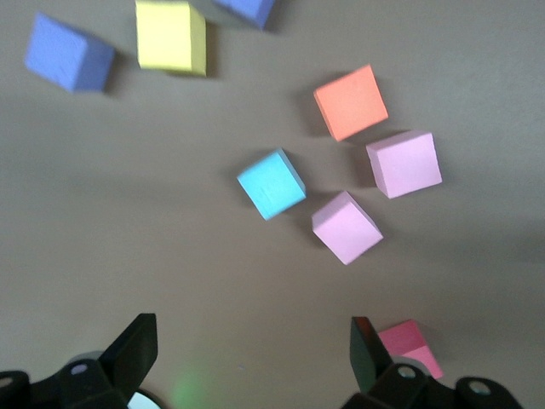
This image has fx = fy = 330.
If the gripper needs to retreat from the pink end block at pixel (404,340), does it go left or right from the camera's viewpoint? left
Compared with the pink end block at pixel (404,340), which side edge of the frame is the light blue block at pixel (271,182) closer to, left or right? left
